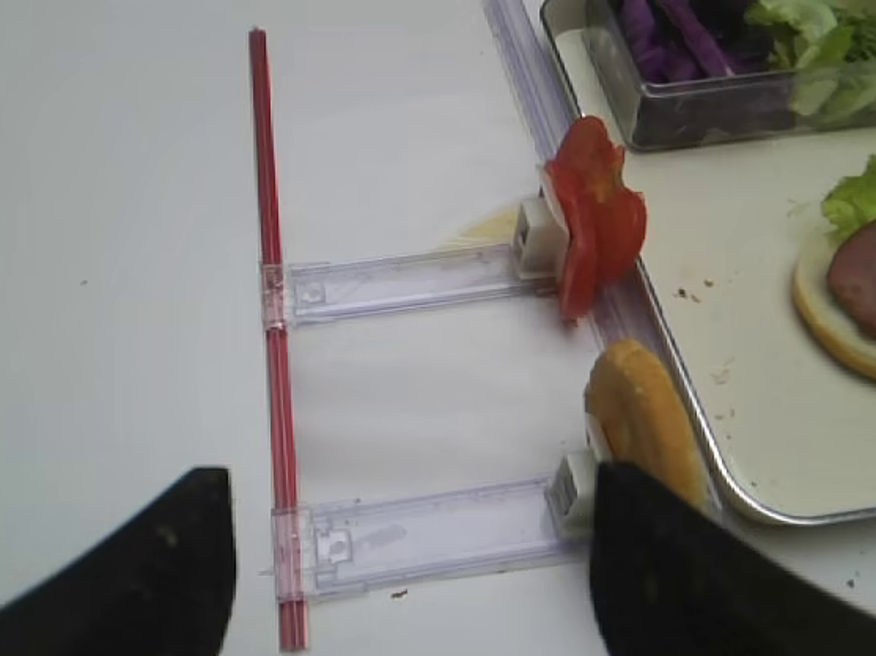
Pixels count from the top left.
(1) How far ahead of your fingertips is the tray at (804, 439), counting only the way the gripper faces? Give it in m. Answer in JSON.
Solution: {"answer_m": 0.189}
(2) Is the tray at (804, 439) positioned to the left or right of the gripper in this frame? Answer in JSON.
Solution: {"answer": "right"}
